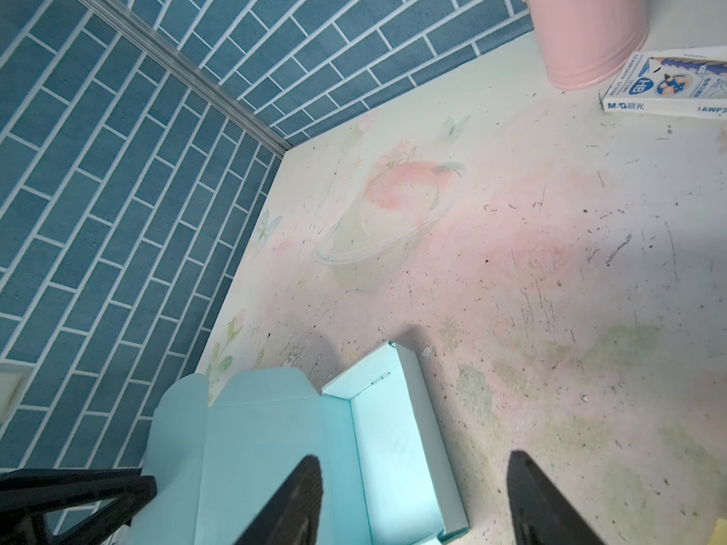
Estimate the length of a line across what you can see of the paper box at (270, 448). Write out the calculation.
Actual size ≈ 23.6 cm
Edges: (147, 448), (444, 448)
Apparent size = 444 - 147 = 297 px
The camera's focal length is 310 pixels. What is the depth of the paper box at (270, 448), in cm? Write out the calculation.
Depth = focal length * actual size / apparent size = 310 * 23.6 / 297 = 24.6 cm
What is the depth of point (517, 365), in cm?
26.6
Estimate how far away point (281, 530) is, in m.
0.067
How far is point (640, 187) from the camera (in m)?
0.257
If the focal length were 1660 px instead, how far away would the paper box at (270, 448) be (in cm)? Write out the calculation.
Depth = focal length * actual size / apparent size = 1660 * 23.6 / 297 = 131.9 cm
